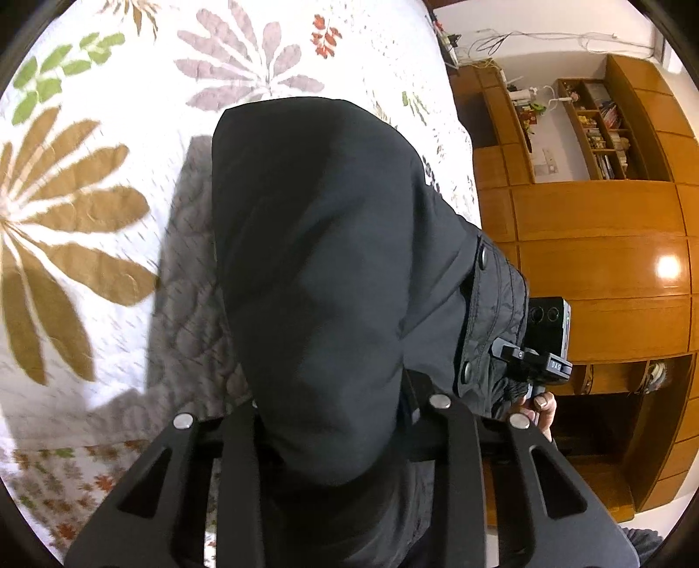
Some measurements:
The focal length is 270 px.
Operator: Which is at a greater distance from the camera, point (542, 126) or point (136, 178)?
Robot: Point (542, 126)
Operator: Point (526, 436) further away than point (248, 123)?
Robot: No
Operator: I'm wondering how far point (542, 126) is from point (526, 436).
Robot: 277.9 cm
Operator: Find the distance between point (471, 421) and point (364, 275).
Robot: 6.1 cm
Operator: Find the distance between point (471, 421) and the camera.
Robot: 7.2 cm
